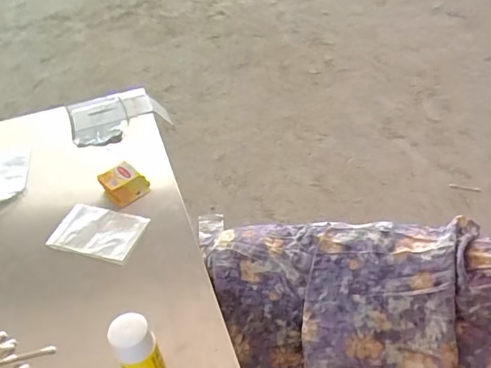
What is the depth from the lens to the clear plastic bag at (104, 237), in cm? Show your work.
Opposite edges: (45, 244), (150, 220)
Physical span across the line of sight ≈ 12.6 cm
Span in the image = √((150 − 45)² + (244 − 220)²) = 108 px
Focal length ≈ 450 px
Depth = focal length × physical span ÷ span in the image = 450 × 12.6 ÷ 108 = 52.5 cm
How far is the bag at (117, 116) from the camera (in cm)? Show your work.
Opposite edges: (71, 131), (165, 108)
Physical span across the line of sight ≈ 15.4 cm
Span in the image = √((165 − 71)² + (131 − 108)²) = 97 px
Depth = focal length × physical span ÷ span in the image = 450 × 15.4 ÷ 97 = 71.4 cm
